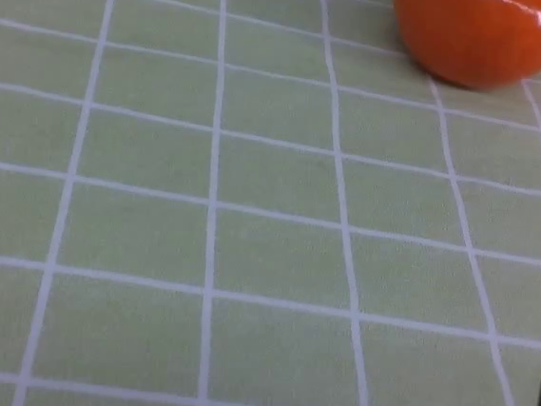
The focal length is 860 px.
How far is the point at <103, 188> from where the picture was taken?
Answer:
The point at <103, 188> is at a depth of 27.4 centimetres.
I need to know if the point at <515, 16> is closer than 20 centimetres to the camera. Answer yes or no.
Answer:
No.
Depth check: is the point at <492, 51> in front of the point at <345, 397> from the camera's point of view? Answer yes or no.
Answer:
No.
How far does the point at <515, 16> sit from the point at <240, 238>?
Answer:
The straight-line distance between the point at <240, 238> and the point at <515, 16> is 15.0 centimetres.
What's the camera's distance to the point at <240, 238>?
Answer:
Along the camera's viewing axis, the point at <240, 238> is 27.4 centimetres out.
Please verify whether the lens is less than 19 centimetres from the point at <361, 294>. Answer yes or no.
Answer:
No.
